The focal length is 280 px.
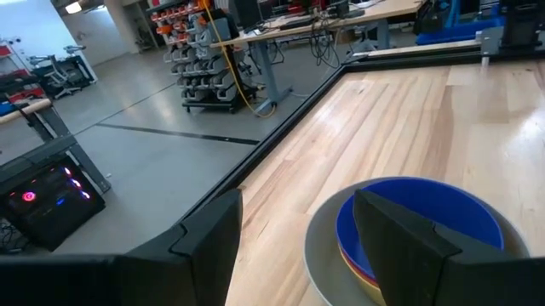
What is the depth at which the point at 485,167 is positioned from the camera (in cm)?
33.7

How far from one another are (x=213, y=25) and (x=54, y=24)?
4.257 metres

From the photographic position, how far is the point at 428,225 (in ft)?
0.237

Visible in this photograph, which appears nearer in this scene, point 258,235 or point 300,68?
point 258,235

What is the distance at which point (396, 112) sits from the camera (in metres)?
0.511

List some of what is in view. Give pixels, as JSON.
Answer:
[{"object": "dark blue bowl", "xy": [426, 212]}]

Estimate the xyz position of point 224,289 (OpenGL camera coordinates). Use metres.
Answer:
(-0.015, -0.041, -0.084)

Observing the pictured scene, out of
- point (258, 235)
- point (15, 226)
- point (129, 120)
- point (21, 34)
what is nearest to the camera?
point (258, 235)

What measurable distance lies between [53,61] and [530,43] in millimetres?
6447

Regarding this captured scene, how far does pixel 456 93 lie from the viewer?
20.16 inches

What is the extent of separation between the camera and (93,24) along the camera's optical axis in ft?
17.936

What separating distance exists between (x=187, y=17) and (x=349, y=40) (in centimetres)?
206.3

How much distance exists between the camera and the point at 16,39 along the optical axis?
15.014 feet

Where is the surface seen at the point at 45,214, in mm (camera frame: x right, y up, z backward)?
(-1563, -403, -1859)

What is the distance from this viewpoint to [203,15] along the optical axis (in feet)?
8.993

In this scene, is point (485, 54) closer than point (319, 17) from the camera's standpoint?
Yes

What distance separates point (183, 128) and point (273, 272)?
10.095ft

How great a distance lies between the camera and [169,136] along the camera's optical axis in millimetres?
3056
